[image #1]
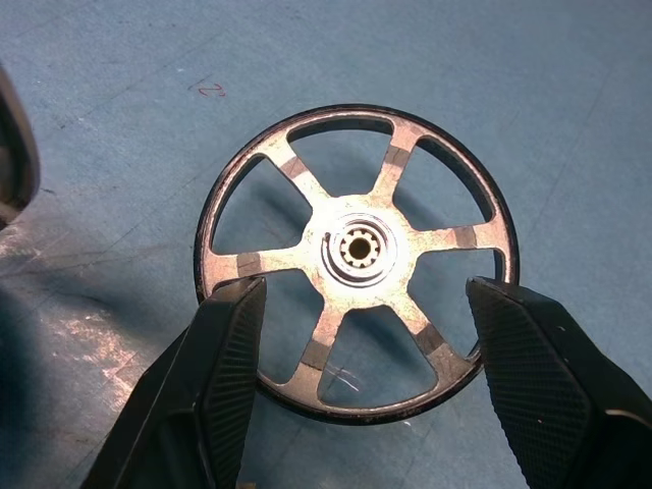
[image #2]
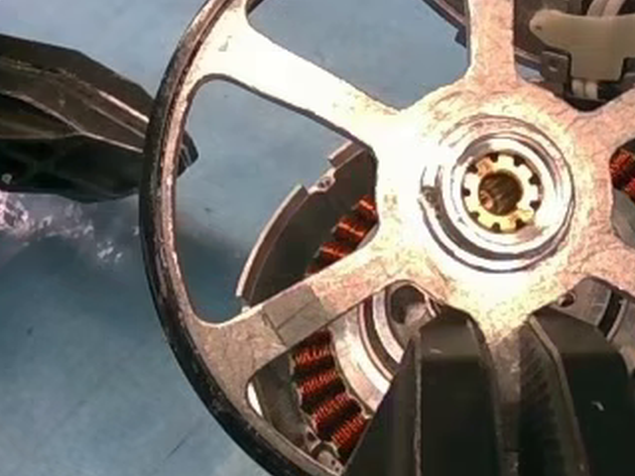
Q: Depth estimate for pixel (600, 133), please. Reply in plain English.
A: In camera coordinates, pixel (600, 133) has a depth of 9 cm.
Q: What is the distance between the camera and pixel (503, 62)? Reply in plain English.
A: Pixel (503, 62) is at a depth of 10 cm.
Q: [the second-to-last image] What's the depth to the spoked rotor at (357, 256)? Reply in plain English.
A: The spoked rotor at (357, 256) is at a depth of 10 cm.
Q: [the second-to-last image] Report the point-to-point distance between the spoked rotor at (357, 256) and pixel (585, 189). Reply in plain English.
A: Between the spoked rotor at (357, 256) and pixel (585, 189), the distance is 17 cm.
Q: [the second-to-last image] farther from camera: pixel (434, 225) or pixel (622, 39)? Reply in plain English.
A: Ranking pixel (434, 225) and pixel (622, 39) by depth, the farther comes out as pixel (622, 39).
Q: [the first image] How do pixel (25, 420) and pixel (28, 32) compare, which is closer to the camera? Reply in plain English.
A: From the camera's viewpoint, the closer of pixel (25, 420) and pixel (28, 32) is pixel (25, 420).
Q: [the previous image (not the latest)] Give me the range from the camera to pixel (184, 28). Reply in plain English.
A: Pixel (184, 28) is at a depth of 17 cm.
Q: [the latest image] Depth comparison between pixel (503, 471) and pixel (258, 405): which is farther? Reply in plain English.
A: Between pixel (503, 471) and pixel (258, 405), the one lying at greater depth is pixel (258, 405).
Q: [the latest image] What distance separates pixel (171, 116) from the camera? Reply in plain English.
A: Measured from the camera, pixel (171, 116) is 10 cm away.
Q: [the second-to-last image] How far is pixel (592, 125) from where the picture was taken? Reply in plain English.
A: The range from the camera to pixel (592, 125) is 23 cm.
